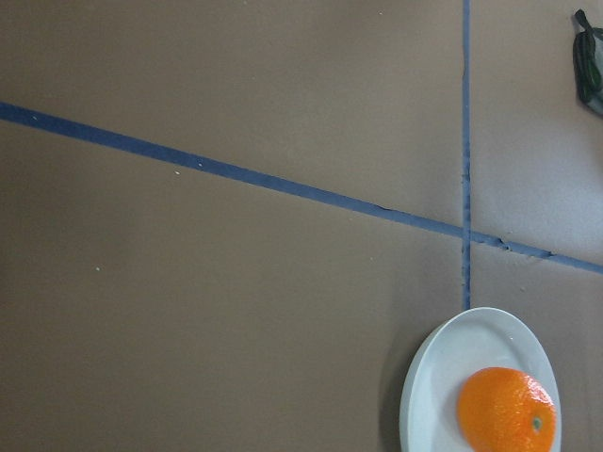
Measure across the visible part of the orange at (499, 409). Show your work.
Actual size: about 7.7 cm
Edge pixels: (456, 409), (554, 409)
Size in pixels = 554 - 456 = 98 px
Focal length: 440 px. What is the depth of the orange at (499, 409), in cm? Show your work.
Distance from the camera = focal length * actual size / size in pixels = 440 * 7.7 / 98 = 34.6 cm
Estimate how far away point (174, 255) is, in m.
0.277
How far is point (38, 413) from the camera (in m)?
0.230
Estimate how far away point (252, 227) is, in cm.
30.6
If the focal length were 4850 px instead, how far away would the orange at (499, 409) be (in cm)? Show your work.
Distance from the camera = focal length * actual size / size in pixels = 4850 * 7.7 / 98 = 381.1 cm
